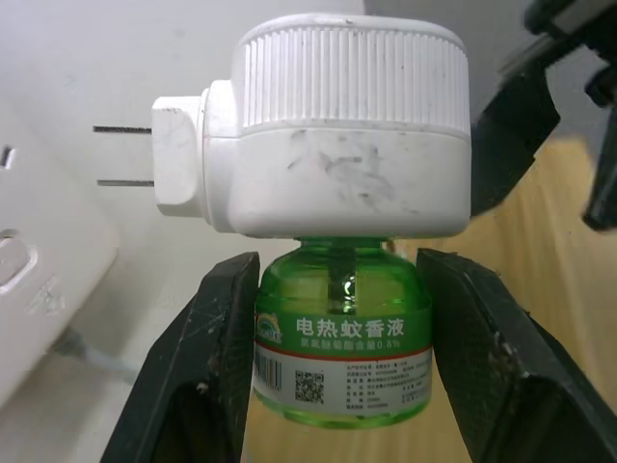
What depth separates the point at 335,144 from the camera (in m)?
0.068

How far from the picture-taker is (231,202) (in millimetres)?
71

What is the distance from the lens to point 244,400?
7.3 centimetres

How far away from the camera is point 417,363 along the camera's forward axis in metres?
0.075

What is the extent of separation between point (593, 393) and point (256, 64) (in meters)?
0.078

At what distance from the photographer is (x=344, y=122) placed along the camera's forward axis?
0.231 feet

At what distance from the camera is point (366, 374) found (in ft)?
0.233

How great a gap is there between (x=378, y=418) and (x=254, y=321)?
32 millimetres

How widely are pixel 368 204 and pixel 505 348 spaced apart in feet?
0.106

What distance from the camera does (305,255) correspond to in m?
0.078

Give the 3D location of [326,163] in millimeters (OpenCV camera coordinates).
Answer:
(4, -11, 65)

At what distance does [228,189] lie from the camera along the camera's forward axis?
71mm

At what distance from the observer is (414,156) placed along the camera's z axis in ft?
0.226

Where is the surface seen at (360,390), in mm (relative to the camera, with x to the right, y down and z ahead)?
(10, 31, 71)

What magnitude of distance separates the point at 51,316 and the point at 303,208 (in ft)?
0.377

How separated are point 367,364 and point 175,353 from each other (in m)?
0.034

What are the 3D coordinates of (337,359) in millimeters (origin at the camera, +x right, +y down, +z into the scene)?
(6, 25, 71)

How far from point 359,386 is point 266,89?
0.058 metres
